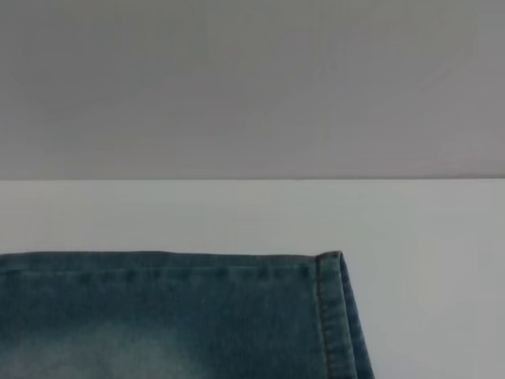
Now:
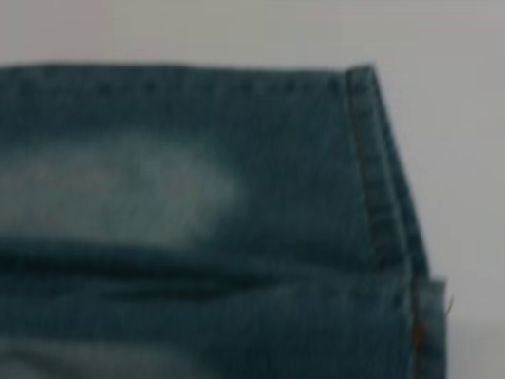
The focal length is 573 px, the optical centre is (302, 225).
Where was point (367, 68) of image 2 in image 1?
[336, 254]
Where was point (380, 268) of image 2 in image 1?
out of view
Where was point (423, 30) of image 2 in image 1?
[389, 215]
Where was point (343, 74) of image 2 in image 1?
[313, 259]
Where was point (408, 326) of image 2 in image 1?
out of view
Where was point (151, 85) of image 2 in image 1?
[130, 273]
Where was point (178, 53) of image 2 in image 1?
[159, 240]
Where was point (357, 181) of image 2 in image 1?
[323, 376]
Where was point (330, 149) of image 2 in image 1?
[298, 340]
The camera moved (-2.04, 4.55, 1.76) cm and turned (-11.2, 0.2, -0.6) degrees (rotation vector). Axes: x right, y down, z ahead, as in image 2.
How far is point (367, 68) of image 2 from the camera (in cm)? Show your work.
Match in image 1: (336, 254)
Lens distortion: small
Corrected for the turn = (336, 254) rotated by (11.2, -0.2, 0.6) degrees = (335, 142)
Disparity in y = 142 − 68 = 74 px
Pixels from centre = 142 − 225 = -83 px
Depth = (focal length × move down − pixels from centre × move ahead) ÷ disparity = (573 × 4.55 − (-83) × 1.76) ÷ 74 = (2607.15 − (-146.08)) ÷ 74 = 2753.23 ÷ 74 = 37.2 cm
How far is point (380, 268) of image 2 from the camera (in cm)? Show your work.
Match in image 1: out of view, so can't triangulate
Estimated depth ≈ 29.1 cm
